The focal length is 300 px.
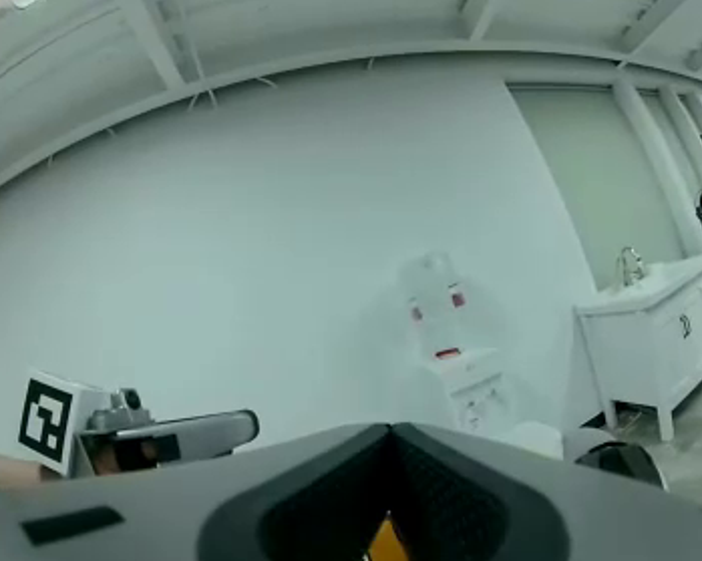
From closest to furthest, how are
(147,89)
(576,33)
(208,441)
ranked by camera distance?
(208,441) → (147,89) → (576,33)

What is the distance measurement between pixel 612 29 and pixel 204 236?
3806mm

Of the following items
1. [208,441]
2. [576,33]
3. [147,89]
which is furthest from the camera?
[576,33]

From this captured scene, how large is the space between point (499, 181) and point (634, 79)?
8.151 ft

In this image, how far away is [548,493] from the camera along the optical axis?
0.054 m

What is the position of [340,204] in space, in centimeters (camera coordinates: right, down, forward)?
(-5.9, -41.6, 161.9)

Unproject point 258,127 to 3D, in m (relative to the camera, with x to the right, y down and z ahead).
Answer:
(-0.574, -0.914, 1.690)

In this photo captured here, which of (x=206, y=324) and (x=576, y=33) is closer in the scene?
(x=206, y=324)

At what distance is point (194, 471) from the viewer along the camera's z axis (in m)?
0.073

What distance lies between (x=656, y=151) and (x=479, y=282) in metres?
2.527

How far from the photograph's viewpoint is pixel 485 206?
1.635 m

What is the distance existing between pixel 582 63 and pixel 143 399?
164.94 inches

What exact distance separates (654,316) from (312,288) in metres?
1.751

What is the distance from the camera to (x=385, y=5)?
57.83 inches

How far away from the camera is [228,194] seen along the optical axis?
1.623m

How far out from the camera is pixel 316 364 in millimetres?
1485

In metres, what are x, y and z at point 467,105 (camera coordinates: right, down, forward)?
(0.762, -1.186, 1.753)

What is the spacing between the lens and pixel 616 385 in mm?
1315

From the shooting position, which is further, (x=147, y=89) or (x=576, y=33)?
(x=576, y=33)

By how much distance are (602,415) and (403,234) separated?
1722 mm

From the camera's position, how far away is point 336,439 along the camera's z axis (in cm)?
10.3

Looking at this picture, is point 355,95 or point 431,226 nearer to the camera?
point 431,226

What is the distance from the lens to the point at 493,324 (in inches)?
60.05
